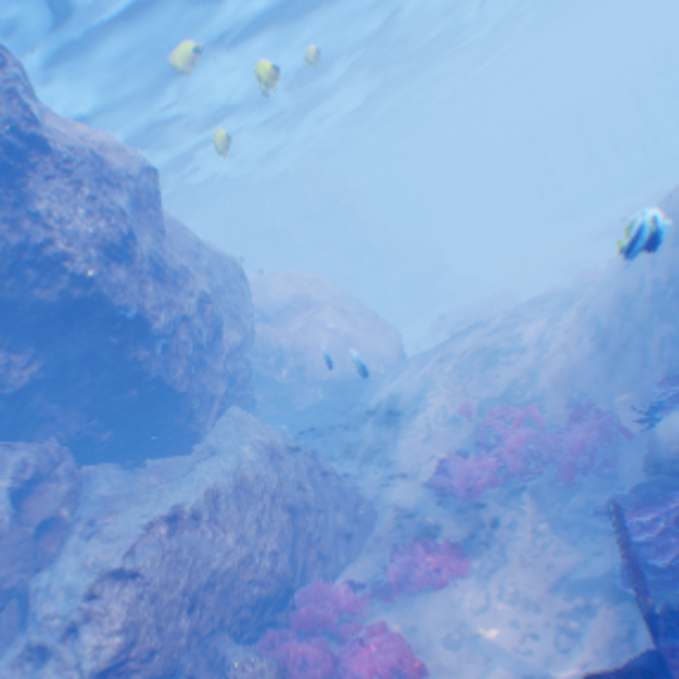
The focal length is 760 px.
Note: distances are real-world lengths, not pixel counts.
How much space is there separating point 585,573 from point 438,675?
2.66 meters

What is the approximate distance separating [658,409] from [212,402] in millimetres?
7961

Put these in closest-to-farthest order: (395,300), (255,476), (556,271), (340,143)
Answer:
(255,476), (556,271), (395,300), (340,143)

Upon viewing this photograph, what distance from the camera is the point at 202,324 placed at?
1476cm

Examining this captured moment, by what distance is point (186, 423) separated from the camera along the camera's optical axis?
14605 millimetres

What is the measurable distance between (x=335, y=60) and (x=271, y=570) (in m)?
27.2

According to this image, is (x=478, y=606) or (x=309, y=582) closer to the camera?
(x=478, y=606)

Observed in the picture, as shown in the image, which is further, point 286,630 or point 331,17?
point 331,17

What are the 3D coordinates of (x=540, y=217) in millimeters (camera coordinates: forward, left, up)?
(75400, -17628, 10479)

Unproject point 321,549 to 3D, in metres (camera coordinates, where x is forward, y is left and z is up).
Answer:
(13.63, 0.37, -3.90)

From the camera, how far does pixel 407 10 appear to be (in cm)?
3379

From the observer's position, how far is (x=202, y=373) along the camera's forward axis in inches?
587

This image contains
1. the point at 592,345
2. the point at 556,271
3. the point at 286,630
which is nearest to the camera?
the point at 286,630

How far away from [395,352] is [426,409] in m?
6.72

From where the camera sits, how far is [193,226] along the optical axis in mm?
53369

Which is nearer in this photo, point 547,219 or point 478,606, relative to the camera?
point 478,606

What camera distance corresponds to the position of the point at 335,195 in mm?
51587

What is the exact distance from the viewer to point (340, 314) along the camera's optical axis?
25099mm

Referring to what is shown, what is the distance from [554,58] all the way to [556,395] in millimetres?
79282

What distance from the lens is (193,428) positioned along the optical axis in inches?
580

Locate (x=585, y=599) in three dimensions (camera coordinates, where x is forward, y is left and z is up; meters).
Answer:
(10.63, -3.29, -3.62)

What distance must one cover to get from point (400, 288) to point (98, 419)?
119ft

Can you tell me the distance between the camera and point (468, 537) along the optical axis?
13.5 meters
